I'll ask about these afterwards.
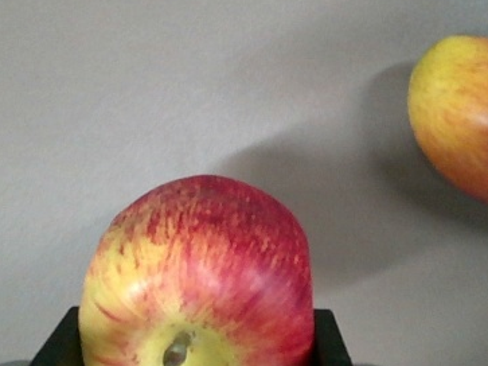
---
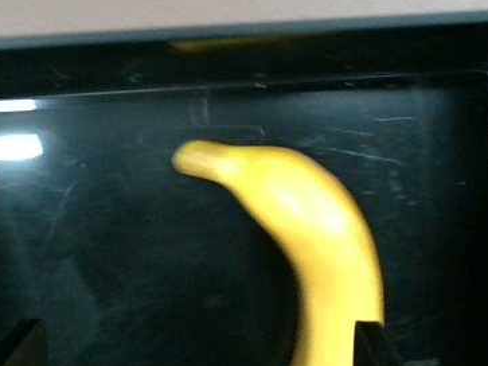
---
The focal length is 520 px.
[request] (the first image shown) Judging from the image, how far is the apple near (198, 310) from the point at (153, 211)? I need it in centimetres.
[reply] 3.0cm
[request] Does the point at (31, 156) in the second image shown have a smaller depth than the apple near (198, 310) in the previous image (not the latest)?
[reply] no
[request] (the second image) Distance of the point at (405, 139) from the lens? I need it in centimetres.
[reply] 26.2cm
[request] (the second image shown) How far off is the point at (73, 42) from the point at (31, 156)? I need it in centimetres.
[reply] 12.1cm
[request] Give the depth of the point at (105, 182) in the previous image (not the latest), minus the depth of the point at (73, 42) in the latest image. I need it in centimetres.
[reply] 10.3cm
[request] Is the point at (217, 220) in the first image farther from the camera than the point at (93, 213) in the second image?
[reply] no
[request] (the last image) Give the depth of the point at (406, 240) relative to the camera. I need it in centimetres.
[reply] 26.7cm
